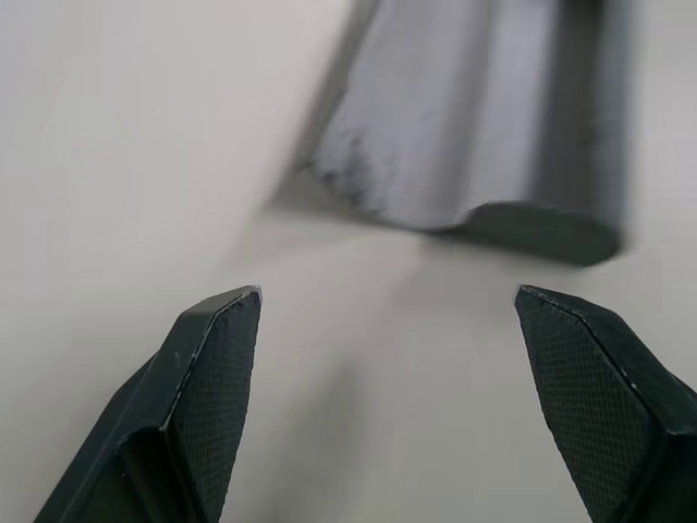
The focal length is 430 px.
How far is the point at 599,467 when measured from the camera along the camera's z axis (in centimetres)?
6.9

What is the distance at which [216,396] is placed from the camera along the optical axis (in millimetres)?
71

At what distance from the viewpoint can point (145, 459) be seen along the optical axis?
2.24 inches

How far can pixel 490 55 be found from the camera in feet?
0.692

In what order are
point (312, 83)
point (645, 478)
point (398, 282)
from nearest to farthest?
point (645, 478) < point (398, 282) < point (312, 83)

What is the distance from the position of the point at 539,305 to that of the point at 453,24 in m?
0.183

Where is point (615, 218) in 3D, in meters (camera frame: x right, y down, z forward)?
(0.090, -0.015, 0.143)

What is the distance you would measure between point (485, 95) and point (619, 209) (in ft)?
0.278

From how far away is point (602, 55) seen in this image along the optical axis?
170 millimetres

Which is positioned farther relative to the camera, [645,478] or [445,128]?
[445,128]

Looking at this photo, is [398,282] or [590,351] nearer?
[590,351]

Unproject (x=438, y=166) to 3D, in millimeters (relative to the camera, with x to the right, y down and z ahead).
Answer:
(39, -42, 186)

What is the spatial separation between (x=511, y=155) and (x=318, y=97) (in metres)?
0.098

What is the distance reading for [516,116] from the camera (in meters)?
0.179

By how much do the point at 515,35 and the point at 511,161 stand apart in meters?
0.092

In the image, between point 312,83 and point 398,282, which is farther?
point 312,83

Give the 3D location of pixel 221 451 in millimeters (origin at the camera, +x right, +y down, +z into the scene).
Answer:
(-21, 32, 73)

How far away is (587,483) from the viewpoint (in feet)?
0.238

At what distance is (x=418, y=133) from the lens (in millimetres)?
192

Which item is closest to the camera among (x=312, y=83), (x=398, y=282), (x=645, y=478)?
(x=645, y=478)

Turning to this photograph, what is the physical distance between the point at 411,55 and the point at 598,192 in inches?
4.28

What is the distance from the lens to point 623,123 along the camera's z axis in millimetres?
156
